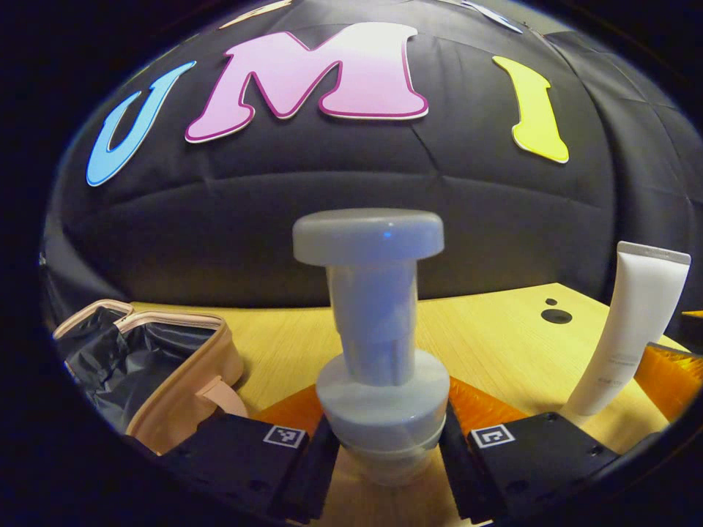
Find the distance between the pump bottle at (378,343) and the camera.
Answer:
6.6 centimetres
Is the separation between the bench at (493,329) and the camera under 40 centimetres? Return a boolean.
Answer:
true
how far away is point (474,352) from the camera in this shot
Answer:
24.3 centimetres
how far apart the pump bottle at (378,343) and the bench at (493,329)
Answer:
29.8 centimetres
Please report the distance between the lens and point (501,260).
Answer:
36.1 centimetres
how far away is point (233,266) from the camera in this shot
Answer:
36.3 centimetres
